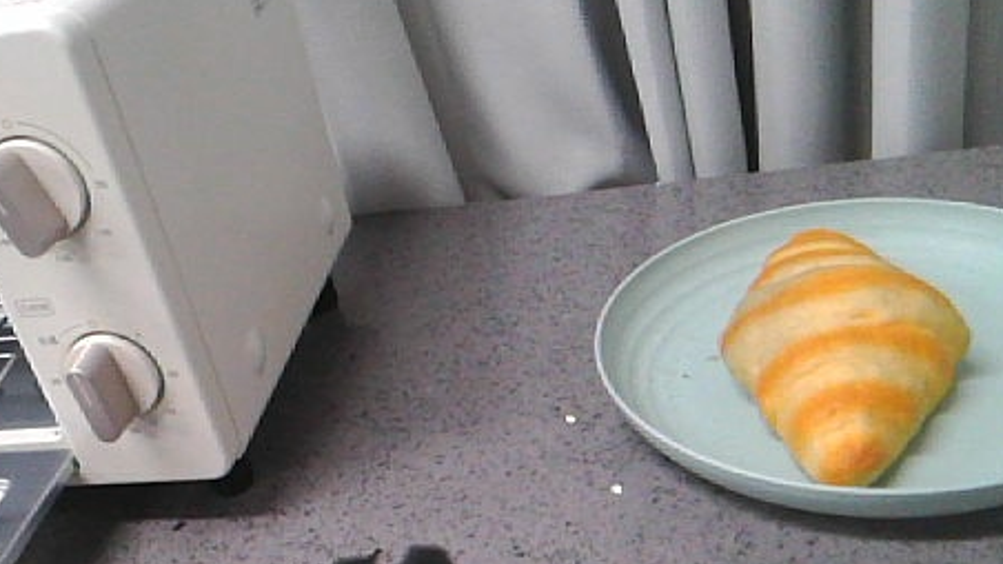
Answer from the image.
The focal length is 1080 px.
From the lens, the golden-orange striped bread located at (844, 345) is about 38 centimeters away.
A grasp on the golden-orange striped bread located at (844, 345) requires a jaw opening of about 8 centimeters.
